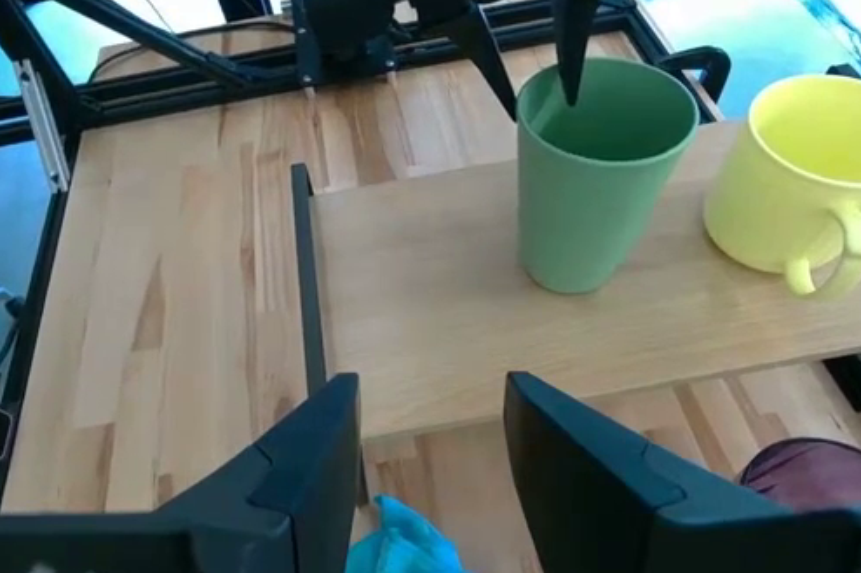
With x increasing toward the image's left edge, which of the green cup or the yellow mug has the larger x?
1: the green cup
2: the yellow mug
1
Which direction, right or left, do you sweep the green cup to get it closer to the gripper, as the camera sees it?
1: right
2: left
2
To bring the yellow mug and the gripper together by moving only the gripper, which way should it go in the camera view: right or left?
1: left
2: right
2
